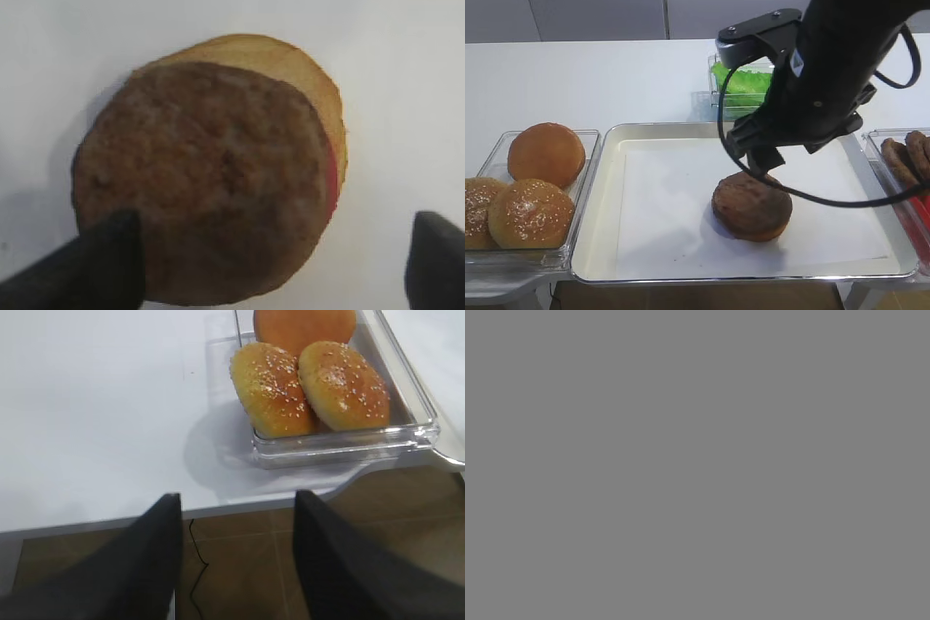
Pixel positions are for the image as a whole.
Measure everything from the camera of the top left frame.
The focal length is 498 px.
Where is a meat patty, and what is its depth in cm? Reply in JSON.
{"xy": [205, 181], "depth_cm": 17.1}
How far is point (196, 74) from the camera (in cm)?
17.0
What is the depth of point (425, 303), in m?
0.110
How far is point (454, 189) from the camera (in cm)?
22.3
